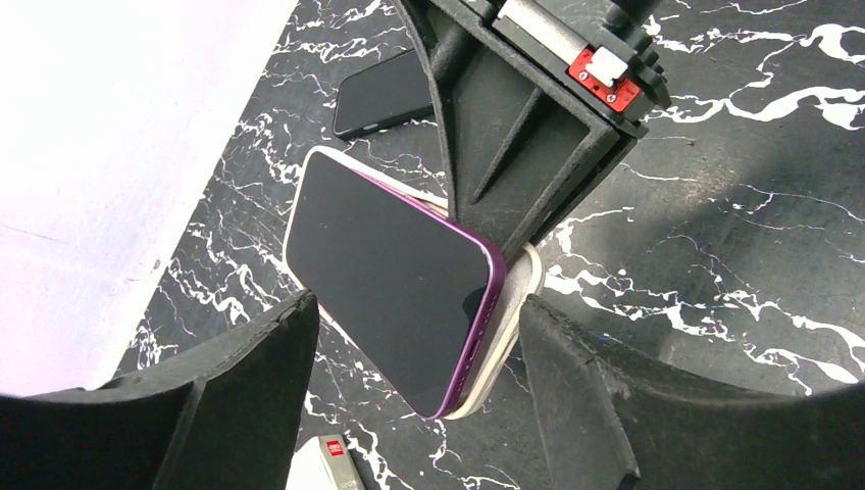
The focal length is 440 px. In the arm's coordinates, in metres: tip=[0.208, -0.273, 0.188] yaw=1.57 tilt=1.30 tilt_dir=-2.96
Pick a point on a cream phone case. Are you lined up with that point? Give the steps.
Cream phone case: at (493, 357)
Going straight down, the gripper lands at: (436, 308)
Gap right in the image ≈ 0.015 m
Gap up in the image ≈ -0.017 m
Image right, in the arm's axes = (cos(yaw), sin(yaw)) = (cos(1.57), sin(1.57)) = (0.001, 1.000)
Image up, in the arm's axes = (-sin(yaw), cos(yaw)) = (-1.000, 0.001)
Move = gap right × image right + gap up × image up = 0.015 × (0.001, 1.000) + (-0.017) × (-1.000, 0.001) = (0.017, 0.015) m
Target = tip + move = (0.208, -0.273) + (0.017, 0.015) = (0.225, -0.258) m
Length of the move = √(0.017² + 0.015²) = 0.023 m
Lined up (within 0.02 m)? 0.023 ≥ 0.02, so no
